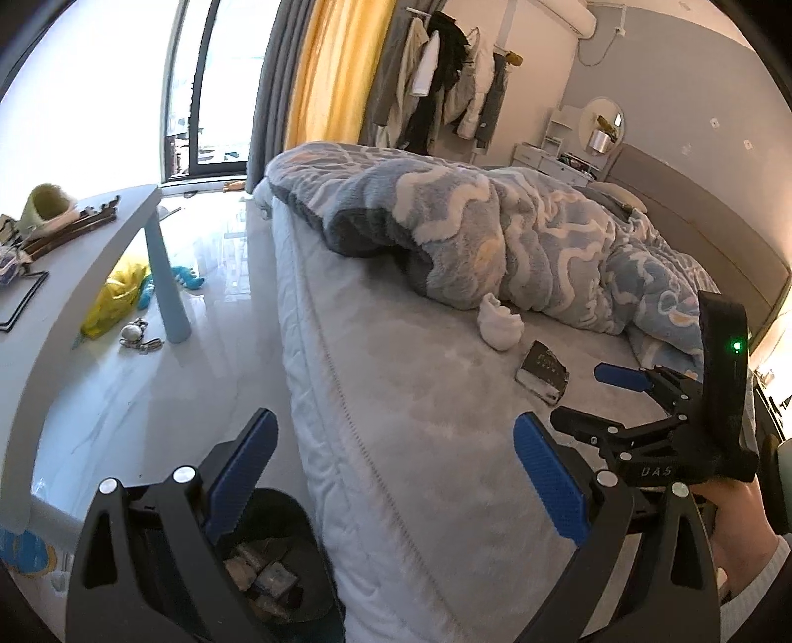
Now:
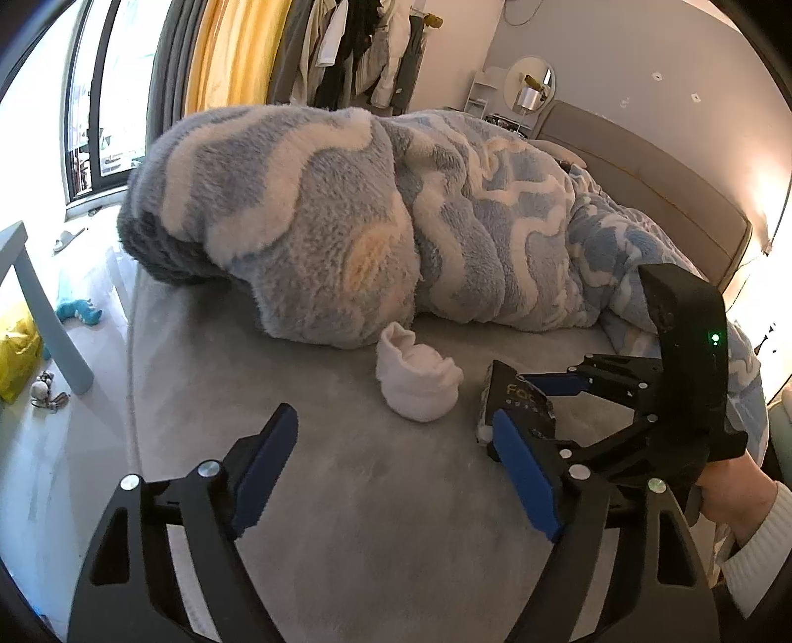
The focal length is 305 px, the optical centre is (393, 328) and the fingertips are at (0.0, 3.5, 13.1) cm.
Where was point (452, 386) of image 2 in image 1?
[518, 328]
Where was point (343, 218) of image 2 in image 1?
[479, 233]
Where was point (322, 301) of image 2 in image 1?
[463, 269]
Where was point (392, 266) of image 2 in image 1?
[495, 260]
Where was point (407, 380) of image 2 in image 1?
[495, 319]
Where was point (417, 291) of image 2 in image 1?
[503, 279]
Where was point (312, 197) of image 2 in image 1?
[467, 221]
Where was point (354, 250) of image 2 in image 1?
[481, 248]
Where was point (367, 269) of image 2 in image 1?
[484, 259]
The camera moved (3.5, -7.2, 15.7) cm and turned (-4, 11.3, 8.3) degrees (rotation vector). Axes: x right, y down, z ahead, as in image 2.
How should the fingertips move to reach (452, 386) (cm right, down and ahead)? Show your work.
Match in image 1: (518, 328)
Lens distortion: small
Corrected for the turn = (518, 328) rotated by (4, -11.3, -8.3) degrees = (450, 294)
Disparity in y = 294 - 386 = -92 px
Pixels from centre = 294 - 328 = -34 px
Depth = (focal length · move down - pixels from centre · move ahead) / disparity = (305 · (-7.2) - (-34) · 15.7) / (-92) = (-2196 - (-533.8)) / (-92) = -1662.2 / (-92) = 18.1 cm
Right of the camera = (x - centre x) · depth / focal length = (452 - 393) · 18.1 / 305 = 3.5 cm
Down from the camera = (y - centre y) · depth / focal length = (386 - 328) · 18.1 / 305 = 3.4 cm
From the fingertips = (right, down, depth) - fingertips = (3.5, 3.4, 18.1) - (0.0, 3.5, 13.1) = (3.5, -0.1, 5.0) cm
Between the fingers? no
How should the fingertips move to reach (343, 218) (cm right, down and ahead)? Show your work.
Match in image 1: (479, 233)
Lens distortion: too large to triangulate
Estimated depth ≈ 13.2 cm
Right of the camera ≈ -2.3 cm
Down from the camera ≈ -5.0 cm
From the fingertips = (right, down, depth) - fingertips = (-2.3, -5.0, 13.2) - (0.0, 3.5, 13.1) = (-2.3, -8.5, 0.1) cm
Between the fingers? no
